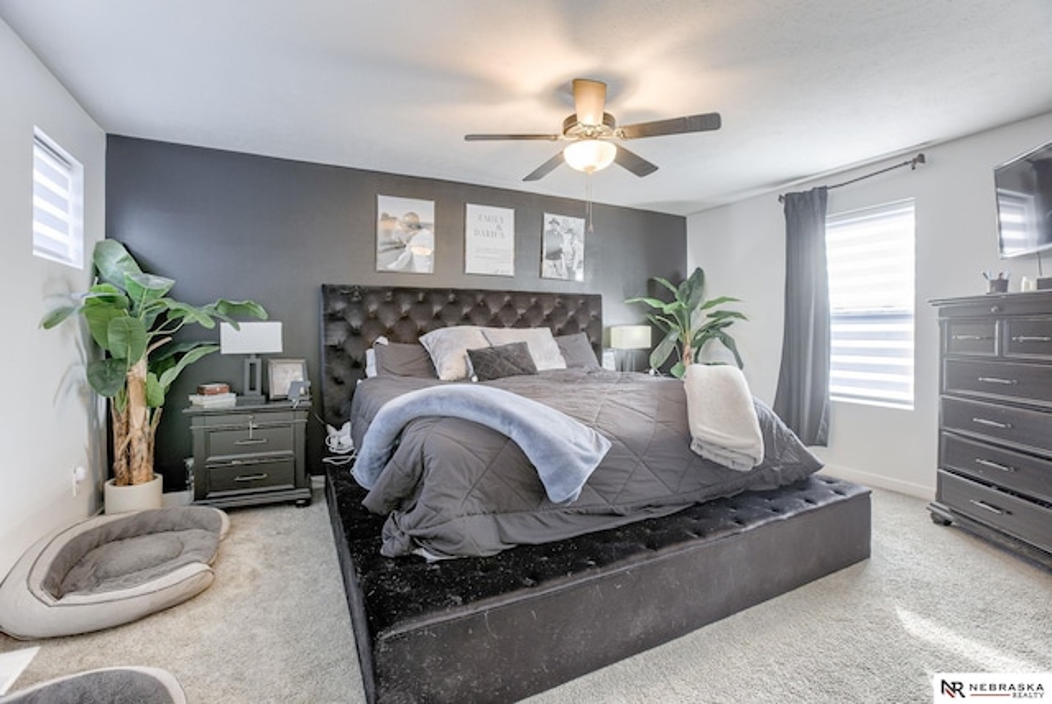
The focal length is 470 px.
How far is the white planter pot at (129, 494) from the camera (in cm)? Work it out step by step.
Edge pixels: (103, 498), (163, 491)
Real span ~ 34.1 cm
Span in the image = sqrt((163 - 103)**2 + (498 - 491)**2) = 60 px
Distance = focal length * real span / span in the image = 470 * 34.1 / 60 = 267.1 cm
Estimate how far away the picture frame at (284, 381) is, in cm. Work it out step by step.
Edge pixels: (267, 380), (309, 380)
Real span ~ 30.0 cm
Span in the image = 309 - 267 = 42 px
Distance = focal length * real span / span in the image = 470 * 30.0 / 42 = 335.7 cm
